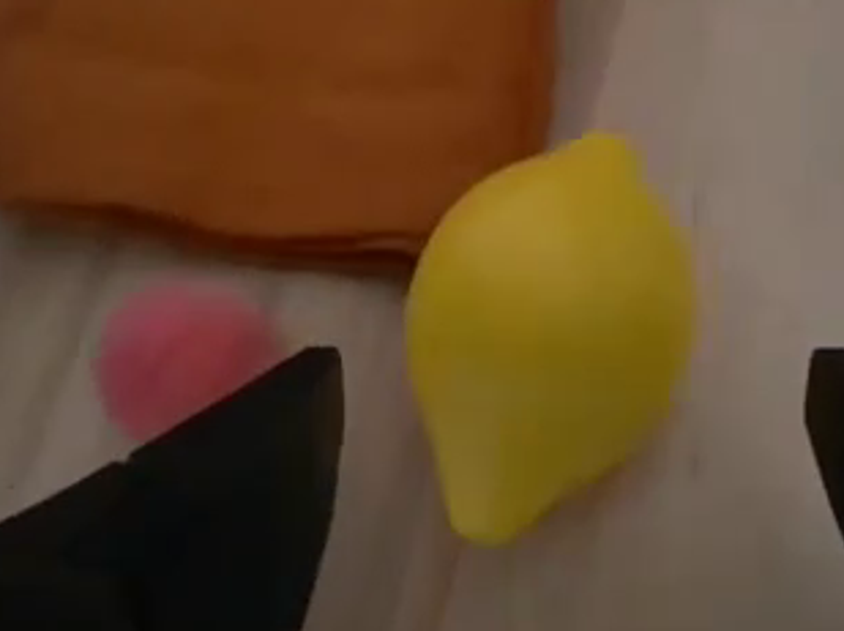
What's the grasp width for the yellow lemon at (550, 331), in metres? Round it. The yellow lemon at (550, 331): about 0.04 m.
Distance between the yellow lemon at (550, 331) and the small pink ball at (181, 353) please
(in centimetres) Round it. About 6 cm.
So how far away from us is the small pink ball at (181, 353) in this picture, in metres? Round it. 0.14 m, roughly.
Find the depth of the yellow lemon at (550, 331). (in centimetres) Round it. The depth is 12 cm.
